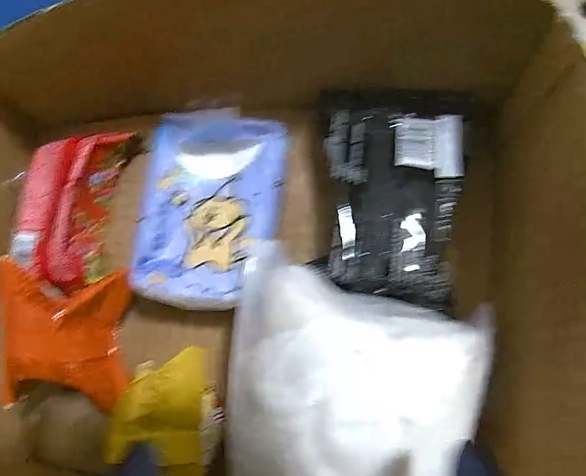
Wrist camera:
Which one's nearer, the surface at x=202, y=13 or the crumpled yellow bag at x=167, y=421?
crumpled yellow bag at x=167, y=421
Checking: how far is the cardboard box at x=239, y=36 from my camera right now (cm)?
18.9
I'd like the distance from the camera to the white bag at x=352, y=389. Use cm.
13.6
